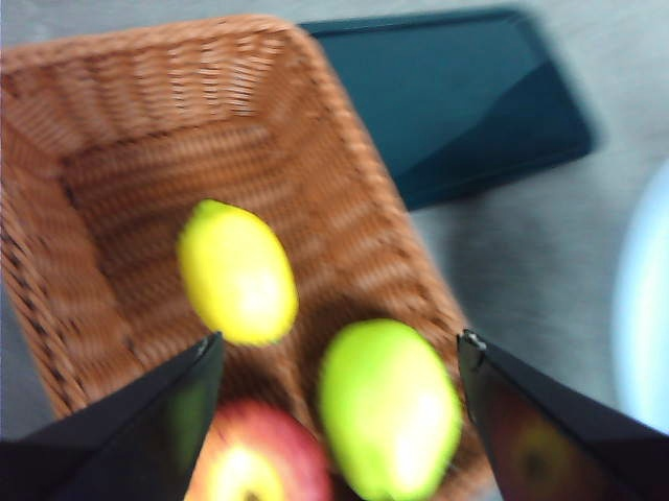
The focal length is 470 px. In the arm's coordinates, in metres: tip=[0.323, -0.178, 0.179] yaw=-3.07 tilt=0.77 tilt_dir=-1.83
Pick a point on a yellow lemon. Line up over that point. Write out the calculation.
Yellow lemon: at (237, 273)
Where the gripper would land: (260, 391)
Error right in the picture ≈ -0.022 m
Error up in the picture ≈ 0.052 m
Picture right, in the arm's axes = (cos(yaw), sin(yaw)) = (cos(-3.07), sin(-3.07)) = (-0.997, -0.072)
Picture up, in the arm's axes = (-sin(yaw), cos(yaw)) = (0.072, -0.997)
Move = error right · picture right + error up · picture up = -0.022 · (-0.997, -0.072) + 0.052 · (0.072, -0.997) = (0.026, -0.050) m
Target = tip + move = (0.323, -0.178) + (0.026, -0.050) = (0.349, -0.228) m
Distance to move = √(0.026² + (-0.050)²) = 0.056 m
Already lined up (within 0.02 m)? 0.056 ≥ 0.02, so no
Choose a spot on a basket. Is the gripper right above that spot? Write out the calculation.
Basket: at (127, 168)
Where the gripper would land: (260, 391)
Error right in the picture ≈ -0.089 m
Error up in the picture ≈ 0.128 m
Picture right, in the arm's axes = (cos(yaw), sin(yaw)) = (cos(-3.07), sin(-3.07)) = (-0.997, -0.072)
Picture up, in the arm's axes = (-sin(yaw), cos(yaw)) = (0.072, -0.997)
Move = error right · picture right + error up · picture up = -0.089 · (-0.997, -0.072) + 0.128 · (0.072, -0.997) = (0.098, -0.121) m
Target = tip + move = (0.323, -0.178) + (0.098, -0.121) = (0.421, -0.299) m
Distance to move = √(0.098² + (-0.121)²) = 0.156 m
Lined up (within 0.02 m)? 0.156 ≥ 0.02, so no
